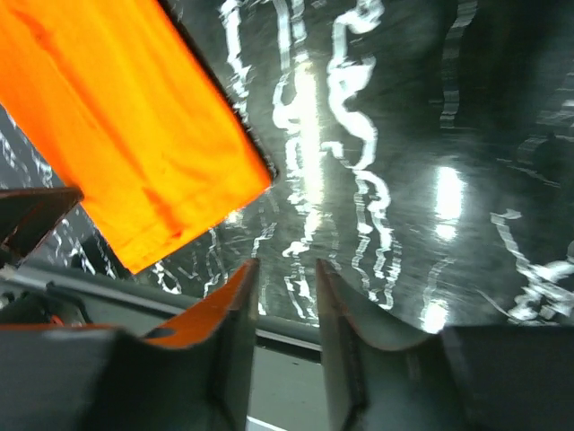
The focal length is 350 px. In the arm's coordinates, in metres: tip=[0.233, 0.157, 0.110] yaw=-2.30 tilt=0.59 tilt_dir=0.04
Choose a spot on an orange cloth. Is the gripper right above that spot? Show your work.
Orange cloth: at (104, 87)
Going straight down, the gripper lands at: (352, 186)
Error right in the image ≈ -0.199 m
Error up in the image ≈ 0.056 m
Image right, in the arm's axes = (cos(yaw), sin(yaw)) = (cos(-2.30), sin(-2.30)) = (-0.666, -0.746)
Image up, in the arm's axes = (-sin(yaw), cos(yaw)) = (0.746, -0.666)
Move = error right × image right + error up × image up = -0.199 × (-0.666, -0.746) + 0.056 × (0.746, -0.666) = (0.174, 0.111) m
Goal = tip + move = (0.233, 0.157) + (0.174, 0.111) = (0.407, 0.268) m
Length of the move = √(0.174² + 0.111²) = 0.206 m
Lined up (within 0.02 m)? 0.206 ≥ 0.02, so no
